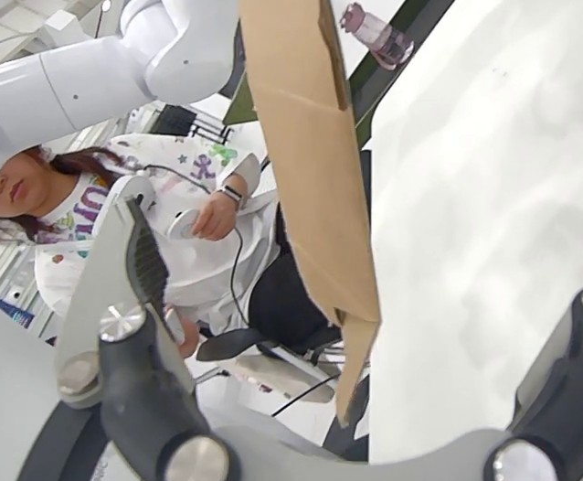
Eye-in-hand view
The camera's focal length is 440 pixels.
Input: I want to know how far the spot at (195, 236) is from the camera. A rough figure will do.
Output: From where the picture was taken, the spot at (195, 236) is about 950 mm away.
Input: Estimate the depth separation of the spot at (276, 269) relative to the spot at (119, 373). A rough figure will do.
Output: The depth gap between the spot at (119, 373) and the farther spot at (276, 269) is 869 mm.
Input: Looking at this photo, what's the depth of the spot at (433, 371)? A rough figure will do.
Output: The spot at (433, 371) sits 361 mm from the camera.
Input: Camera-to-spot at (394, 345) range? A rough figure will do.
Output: The estimated depth of the spot at (394, 345) from the camera is 429 mm.
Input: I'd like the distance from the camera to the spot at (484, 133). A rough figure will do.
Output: Relative to the camera, the spot at (484, 133) sits at a depth of 373 mm.
